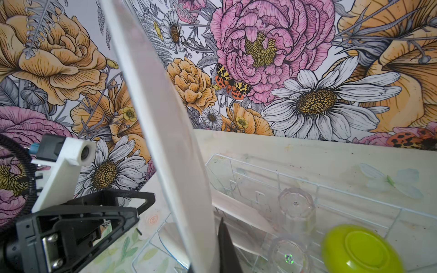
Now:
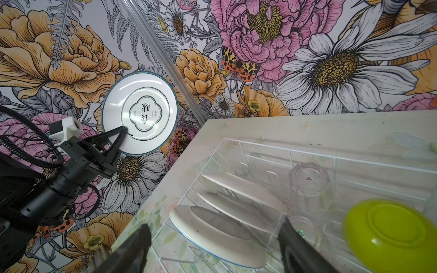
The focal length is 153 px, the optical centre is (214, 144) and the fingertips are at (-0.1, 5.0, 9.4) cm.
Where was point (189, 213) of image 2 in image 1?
[178, 234]
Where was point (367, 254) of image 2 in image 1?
out of view
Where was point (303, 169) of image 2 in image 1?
[290, 194]
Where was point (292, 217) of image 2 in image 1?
[282, 240]
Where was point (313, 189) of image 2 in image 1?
[300, 214]
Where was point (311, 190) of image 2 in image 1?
[298, 215]
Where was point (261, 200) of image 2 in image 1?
[252, 223]
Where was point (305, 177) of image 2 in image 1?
[293, 202]
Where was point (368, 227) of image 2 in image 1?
[344, 251]
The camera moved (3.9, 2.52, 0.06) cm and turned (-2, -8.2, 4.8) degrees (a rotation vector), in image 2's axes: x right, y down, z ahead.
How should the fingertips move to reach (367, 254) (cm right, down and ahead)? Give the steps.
In image 1: out of view, so can't triangulate
Estimated depth ≈ 21.5 cm
Right of the camera ≈ 21.6 cm
Down from the camera ≈ 14.4 cm
From the fingertips = (right, down, depth) − fingertips = (21.6, 14.4, 21.5) − (-0.1, 5.0, 9.4) = (21.7, 9.4, 12.1) cm
Is that point where the fingertips would close? no
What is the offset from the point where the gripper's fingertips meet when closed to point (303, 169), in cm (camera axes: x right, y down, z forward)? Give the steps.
In image 1: (290, 194)
Lens distortion: small
Corrected for the turn = (290, 194) rotated by (2, 8.2, -4.8) degrees = (323, 184)
Parallax in x = 323 − 303 = 20 px
Pixels from centre = 323 − 214 = 109 px
Depth = (focal length × move right − pixels from centre × move ahead) ÷ parallax = (153 × 3.9 − 109 × 0.06) ÷ 20 = (596.7 − 6.54) ÷ 20 = 590.16 ÷ 20 = 29.5 cm
Right of the camera ≈ 17.3 cm
Down from the camera ≈ 4.6 cm
From the fingertips = (right, down, depth) − fingertips = (17.3, 4.6, 29.5) − (-0.1, 5.0, 9.4) = (17.4, -0.4, 20.1) cm
Is that point where the fingertips would close? no
